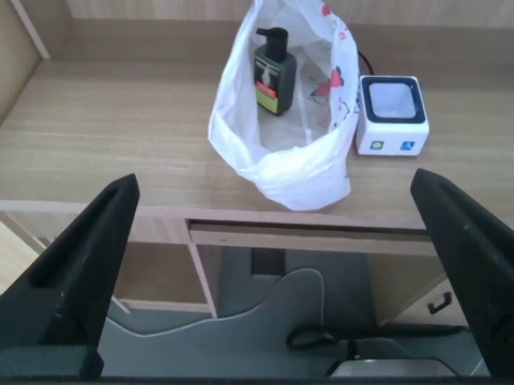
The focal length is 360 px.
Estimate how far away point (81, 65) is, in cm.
68.1
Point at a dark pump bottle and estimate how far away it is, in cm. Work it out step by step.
Position in the image: (275, 62)
Edge pixels: (275, 28), (275, 114)
Size in the image = 114 - 28 = 86 px
Real size ~ 13.4 cm
Distance = focal length * real size / size in the image = 360 * 13.4 / 86 = 56.1 cm
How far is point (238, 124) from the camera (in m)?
0.502
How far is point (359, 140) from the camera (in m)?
0.537
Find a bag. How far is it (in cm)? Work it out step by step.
Position in the image: (306, 174)
Edge pixels: (216, 95), (358, 111)
Size in the image = sqrt((358 - 216)**2 + (111 - 95)**2) = 143 px
Real size ~ 18.6 cm
Distance = focal length * real size / size in the image = 360 * 18.6 / 143 = 46.8 cm
